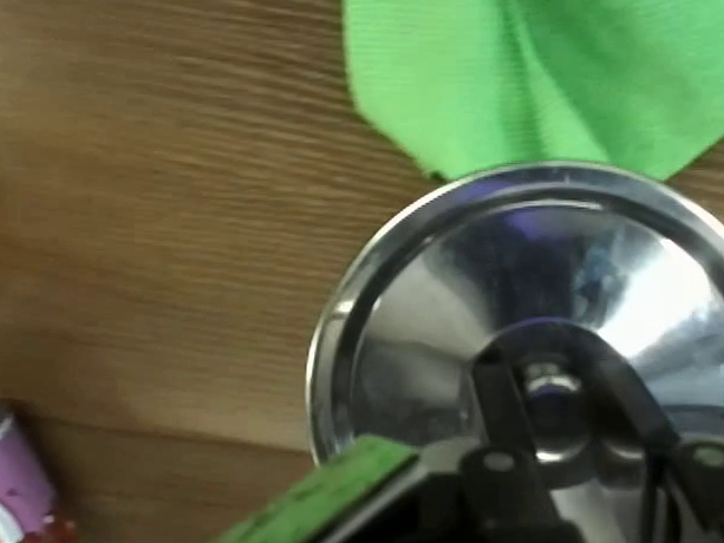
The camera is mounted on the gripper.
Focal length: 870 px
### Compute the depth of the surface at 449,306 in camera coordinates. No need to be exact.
0.18 m.

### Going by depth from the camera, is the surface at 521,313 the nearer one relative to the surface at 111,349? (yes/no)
Yes.

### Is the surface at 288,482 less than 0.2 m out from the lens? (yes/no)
No.

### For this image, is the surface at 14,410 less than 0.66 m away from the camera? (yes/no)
Yes.

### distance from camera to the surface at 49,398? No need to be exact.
0.33 m.

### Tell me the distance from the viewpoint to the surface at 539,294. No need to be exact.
0.18 m.

